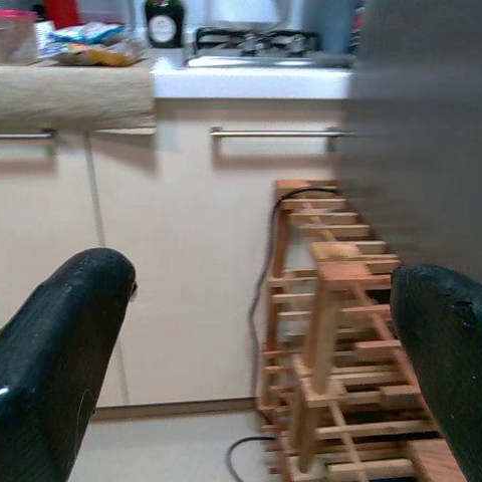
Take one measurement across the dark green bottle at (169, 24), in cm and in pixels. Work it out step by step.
Real span ≈ 8.0 cm
Endpoints: (147, 24), (182, 24)
Span in pixels = 182 − 147 = 35 px
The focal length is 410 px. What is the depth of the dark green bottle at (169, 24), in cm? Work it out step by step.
Depth = focal length × real span ÷ span in pixels = 410 × 8.0 ÷ 35 = 93.7 cm
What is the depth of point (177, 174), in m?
0.658
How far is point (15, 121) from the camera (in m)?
0.579
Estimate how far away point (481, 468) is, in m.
0.070
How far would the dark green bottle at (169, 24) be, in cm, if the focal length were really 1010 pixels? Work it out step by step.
Depth = focal length × real span ÷ span in pixels = 1010 × 8.0 ÷ 35 = 230.9 cm
